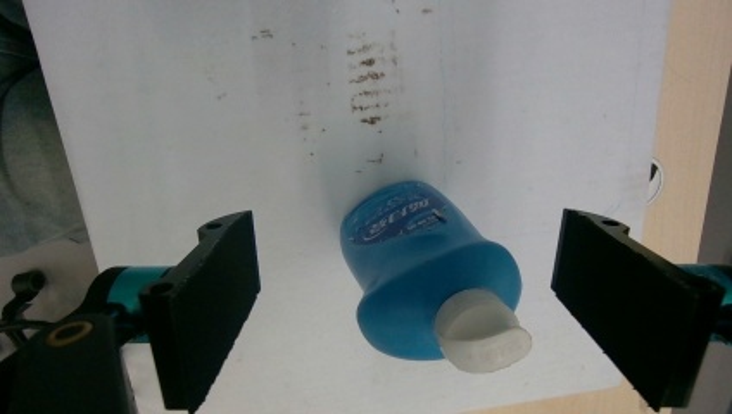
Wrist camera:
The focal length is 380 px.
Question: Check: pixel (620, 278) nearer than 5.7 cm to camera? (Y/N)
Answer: N.

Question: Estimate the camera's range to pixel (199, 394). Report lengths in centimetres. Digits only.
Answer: 7.1

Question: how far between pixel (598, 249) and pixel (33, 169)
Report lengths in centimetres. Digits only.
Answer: 48.0

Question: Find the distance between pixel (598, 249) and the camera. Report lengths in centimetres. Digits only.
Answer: 8.5

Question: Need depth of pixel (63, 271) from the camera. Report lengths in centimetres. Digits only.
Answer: 91.9

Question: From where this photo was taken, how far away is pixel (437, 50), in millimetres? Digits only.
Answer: 303

